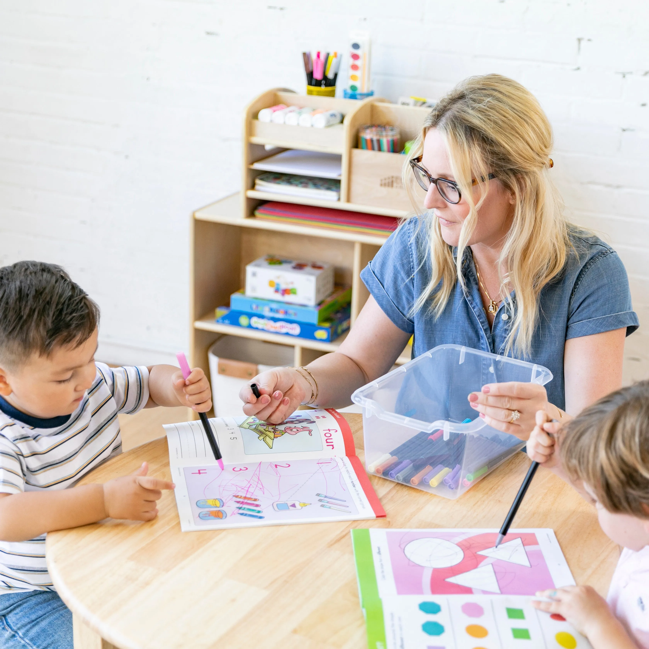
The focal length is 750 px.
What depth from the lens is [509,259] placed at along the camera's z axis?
1.42 m

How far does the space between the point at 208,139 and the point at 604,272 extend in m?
1.71

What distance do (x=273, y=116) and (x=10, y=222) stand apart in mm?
1450

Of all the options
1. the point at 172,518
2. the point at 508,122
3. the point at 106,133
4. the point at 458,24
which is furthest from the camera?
the point at 106,133

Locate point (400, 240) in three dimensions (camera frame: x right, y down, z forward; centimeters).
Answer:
(16, -18, 157)

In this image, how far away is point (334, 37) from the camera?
2.43 metres

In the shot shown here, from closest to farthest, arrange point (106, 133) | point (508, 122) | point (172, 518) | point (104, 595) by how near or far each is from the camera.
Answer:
point (104, 595)
point (172, 518)
point (508, 122)
point (106, 133)

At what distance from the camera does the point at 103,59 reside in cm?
273

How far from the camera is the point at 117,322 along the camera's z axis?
3090mm

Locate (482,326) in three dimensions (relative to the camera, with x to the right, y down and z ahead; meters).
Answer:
(0.31, 0.00, 1.48)

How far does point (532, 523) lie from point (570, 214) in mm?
1514

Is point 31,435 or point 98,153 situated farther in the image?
point 98,153

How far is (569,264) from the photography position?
140 centimetres

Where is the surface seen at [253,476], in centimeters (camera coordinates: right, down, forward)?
(-11, 23, 112)

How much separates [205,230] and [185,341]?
0.65 metres

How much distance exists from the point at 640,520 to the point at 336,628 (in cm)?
34

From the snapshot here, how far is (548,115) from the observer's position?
2.28 metres

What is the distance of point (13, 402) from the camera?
1.08 meters

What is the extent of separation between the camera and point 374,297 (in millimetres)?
1594

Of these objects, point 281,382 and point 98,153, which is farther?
point 98,153

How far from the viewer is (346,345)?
62.5 inches

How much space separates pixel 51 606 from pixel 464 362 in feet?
2.61
